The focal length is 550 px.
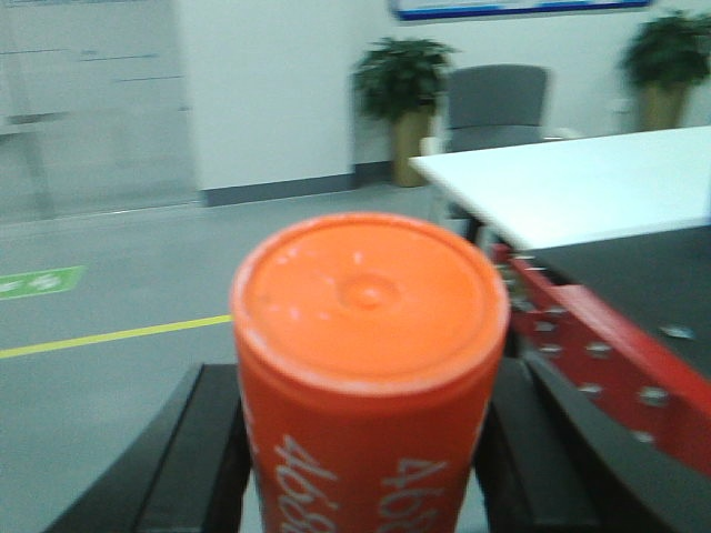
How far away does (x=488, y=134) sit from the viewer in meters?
2.438

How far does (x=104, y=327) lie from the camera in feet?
7.673

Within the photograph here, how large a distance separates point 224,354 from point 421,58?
2163 mm

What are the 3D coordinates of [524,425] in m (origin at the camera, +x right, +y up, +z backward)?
(0.028, -0.029, -0.090)

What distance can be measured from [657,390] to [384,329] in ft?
1.834

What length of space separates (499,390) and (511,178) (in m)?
1.206

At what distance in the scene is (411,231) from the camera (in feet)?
0.323

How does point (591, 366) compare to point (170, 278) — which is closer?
point (591, 366)

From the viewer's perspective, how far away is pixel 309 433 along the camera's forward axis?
0.077 m

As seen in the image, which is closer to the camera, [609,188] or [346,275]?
[346,275]

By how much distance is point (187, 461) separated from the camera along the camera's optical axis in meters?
0.082

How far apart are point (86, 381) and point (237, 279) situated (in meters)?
2.211

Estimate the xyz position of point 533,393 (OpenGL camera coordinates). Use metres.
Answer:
(0.031, -0.026, -0.097)

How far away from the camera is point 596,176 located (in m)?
1.199

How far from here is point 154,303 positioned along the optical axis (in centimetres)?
248.8

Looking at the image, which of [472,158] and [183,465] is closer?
[183,465]

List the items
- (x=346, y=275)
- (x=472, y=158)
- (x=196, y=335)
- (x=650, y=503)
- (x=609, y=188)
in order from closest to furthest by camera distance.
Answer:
(x=650, y=503)
(x=346, y=275)
(x=609, y=188)
(x=472, y=158)
(x=196, y=335)

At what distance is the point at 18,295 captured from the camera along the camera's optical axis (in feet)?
8.680

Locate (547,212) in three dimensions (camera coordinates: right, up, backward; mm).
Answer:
(350, 65, -1006)

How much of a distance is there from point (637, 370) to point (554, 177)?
2.348 feet

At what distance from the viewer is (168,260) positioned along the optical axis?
9.503 feet

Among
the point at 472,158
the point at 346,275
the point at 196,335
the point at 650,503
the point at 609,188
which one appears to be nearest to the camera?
the point at 650,503

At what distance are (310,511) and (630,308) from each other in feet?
2.249
